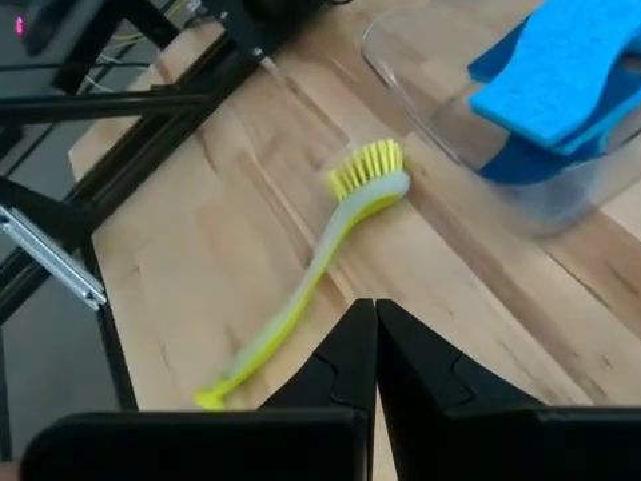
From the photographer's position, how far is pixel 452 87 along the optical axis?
1.187 feet

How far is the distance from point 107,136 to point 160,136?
14.1 cm

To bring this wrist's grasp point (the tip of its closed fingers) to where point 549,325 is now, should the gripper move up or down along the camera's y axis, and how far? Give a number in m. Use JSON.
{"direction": "down", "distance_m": 0.035}

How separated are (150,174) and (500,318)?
43.3 centimetres

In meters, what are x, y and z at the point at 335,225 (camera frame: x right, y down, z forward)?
(0.013, -0.012, 0.351)

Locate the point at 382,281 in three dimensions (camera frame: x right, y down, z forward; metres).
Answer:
(0.049, 0.032, 0.335)

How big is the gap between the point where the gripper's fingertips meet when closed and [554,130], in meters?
0.209

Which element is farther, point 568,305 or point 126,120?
point 126,120

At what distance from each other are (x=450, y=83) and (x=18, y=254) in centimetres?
57.3

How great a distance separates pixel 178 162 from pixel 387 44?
27.1 cm

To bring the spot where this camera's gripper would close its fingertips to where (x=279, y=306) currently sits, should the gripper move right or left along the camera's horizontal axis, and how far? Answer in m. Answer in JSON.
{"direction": "left", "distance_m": 0.049}

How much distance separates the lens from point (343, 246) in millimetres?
363

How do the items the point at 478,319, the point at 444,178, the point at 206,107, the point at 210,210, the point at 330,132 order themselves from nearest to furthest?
the point at 478,319 → the point at 444,178 → the point at 330,132 → the point at 210,210 → the point at 206,107

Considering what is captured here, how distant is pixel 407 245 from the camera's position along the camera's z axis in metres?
0.334

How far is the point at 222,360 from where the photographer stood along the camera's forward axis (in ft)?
1.264

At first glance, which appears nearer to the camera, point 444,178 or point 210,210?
point 444,178

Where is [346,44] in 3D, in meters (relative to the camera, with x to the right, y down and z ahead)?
(0.027, -0.201, 0.443)

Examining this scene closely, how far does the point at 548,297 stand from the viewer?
272 mm

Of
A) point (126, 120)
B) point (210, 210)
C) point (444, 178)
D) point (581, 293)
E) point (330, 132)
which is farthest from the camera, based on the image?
point (126, 120)

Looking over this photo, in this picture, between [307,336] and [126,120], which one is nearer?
[307,336]

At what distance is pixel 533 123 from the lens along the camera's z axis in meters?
0.260

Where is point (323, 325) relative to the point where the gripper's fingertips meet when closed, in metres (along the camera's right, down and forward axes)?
(-0.012, 0.049, 0.239)

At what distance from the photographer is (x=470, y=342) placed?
0.942ft

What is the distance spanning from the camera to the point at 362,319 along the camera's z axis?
91 millimetres

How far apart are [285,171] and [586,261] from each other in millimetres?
270

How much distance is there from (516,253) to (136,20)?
64.9 centimetres

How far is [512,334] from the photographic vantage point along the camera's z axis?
0.906ft
